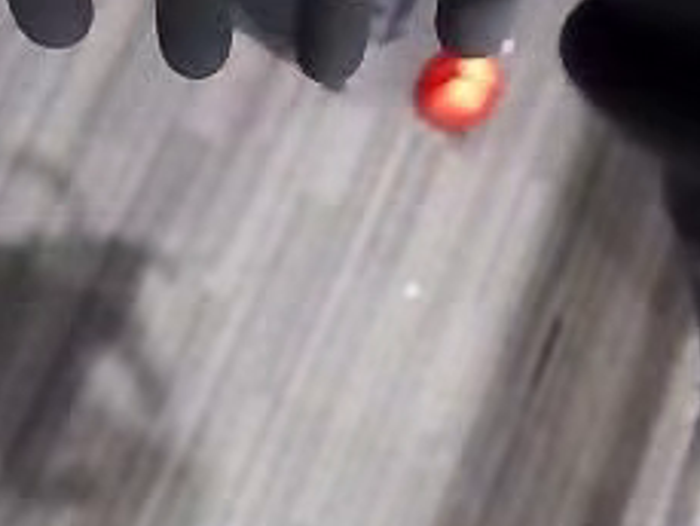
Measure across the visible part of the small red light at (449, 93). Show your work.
True size ~ 6.2 cm
Endpoints: (417, 93), (499, 93)
Size in the image = 499 - 417 = 82 px
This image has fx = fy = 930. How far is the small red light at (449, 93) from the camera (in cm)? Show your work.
Distance = focal length * true size / size in the image = 930 * 6.2 / 82 = 70.3 cm
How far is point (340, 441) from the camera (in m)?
0.71
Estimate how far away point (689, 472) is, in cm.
83.8
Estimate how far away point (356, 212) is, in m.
0.71
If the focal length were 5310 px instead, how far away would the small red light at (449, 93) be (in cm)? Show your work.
Distance = focal length * true size / size in the image = 5310 * 6.2 / 82 = 401.5 cm
